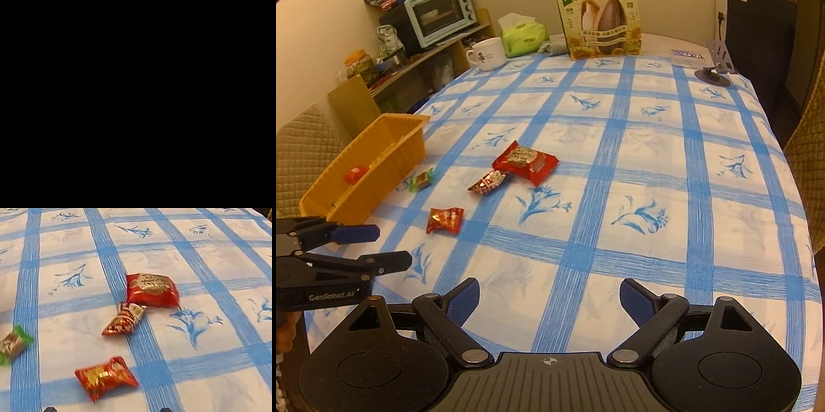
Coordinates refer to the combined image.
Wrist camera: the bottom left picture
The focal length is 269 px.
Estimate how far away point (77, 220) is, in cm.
46.3
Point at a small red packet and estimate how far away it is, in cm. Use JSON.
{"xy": [106, 377], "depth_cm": 22.4}
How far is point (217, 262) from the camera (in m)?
0.36
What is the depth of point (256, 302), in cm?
30.3
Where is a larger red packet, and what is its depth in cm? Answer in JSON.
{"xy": [151, 290], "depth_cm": 27.8}
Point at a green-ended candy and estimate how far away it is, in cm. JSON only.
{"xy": [12, 344], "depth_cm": 25.4}
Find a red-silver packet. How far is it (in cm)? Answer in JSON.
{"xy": [125, 319], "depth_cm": 26.6}
